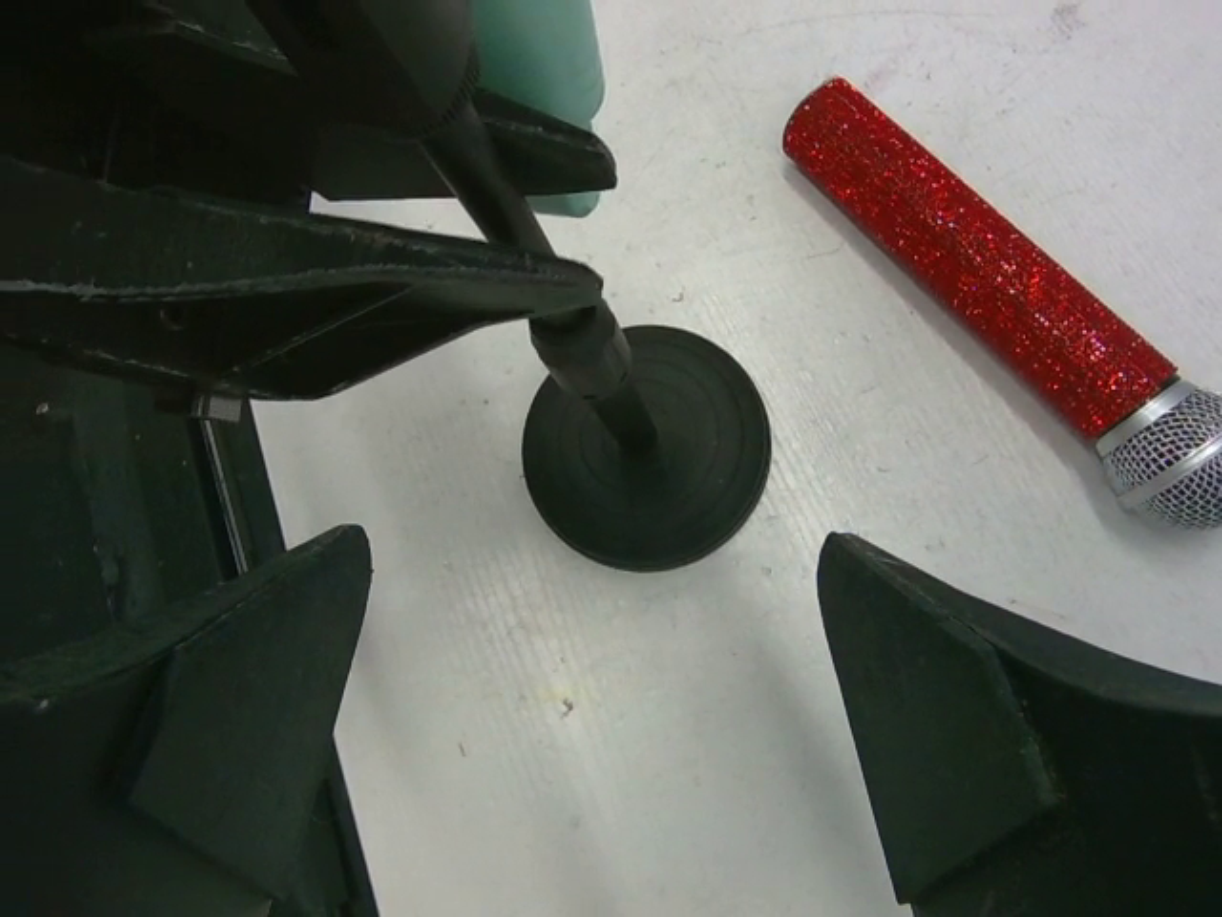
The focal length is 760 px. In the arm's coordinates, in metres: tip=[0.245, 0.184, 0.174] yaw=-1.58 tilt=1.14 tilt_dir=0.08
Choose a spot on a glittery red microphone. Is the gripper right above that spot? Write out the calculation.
Glittery red microphone: pixel (1152, 425)
Spot straight below the gripper: (680, 607)
Error right in the image ≈ 0.170 m
Error up in the image ≈ 0.057 m
Image right, in the arm's axes = (cos(yaw), sin(yaw)) = (cos(-1.58), sin(-1.58)) = (-0.009, -1.000)
Image up, in the arm's axes = (-sin(yaw), cos(yaw)) = (1.000, -0.009)
Move = error right × image right + error up × image up = 0.170 × (-0.009, -1.000) + 0.057 × (1.000, -0.009) = (0.055, -0.171) m
New position = tip + move = (0.245, 0.184) + (0.055, -0.171) = (0.300, 0.013) m
Length of the move = √(0.055² + (-0.171)²) = 0.180 m
Lined up (within 0.02 m)? 0.180 ≥ 0.02, so no
